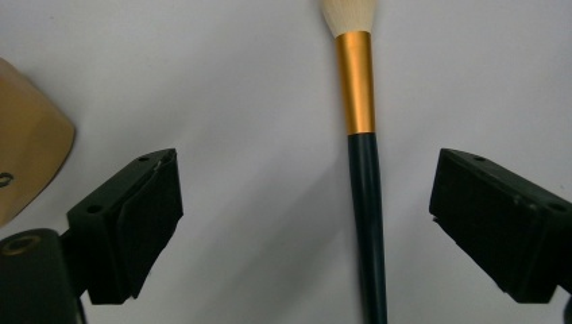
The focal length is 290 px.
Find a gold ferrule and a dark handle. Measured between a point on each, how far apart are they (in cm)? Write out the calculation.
Gold ferrule: at (354, 41), depth: about 12.9 cm
Dark handle: at (364, 161), depth: about 12.6 cm
Gap in the image plane: about 5.3 cm
Depth gap = 12.9 - 12.6 = 0.3 cm
Straight-line distance = sqrt(gap in the image plane^2 + depth gap^2) = sqrt(5.3^2 + 0.3^2) = 5.3 cm
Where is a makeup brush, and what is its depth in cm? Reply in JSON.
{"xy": [348, 14], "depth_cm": 12.9}
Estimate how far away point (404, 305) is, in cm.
13.3
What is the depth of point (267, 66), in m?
0.141
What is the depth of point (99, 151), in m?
0.139
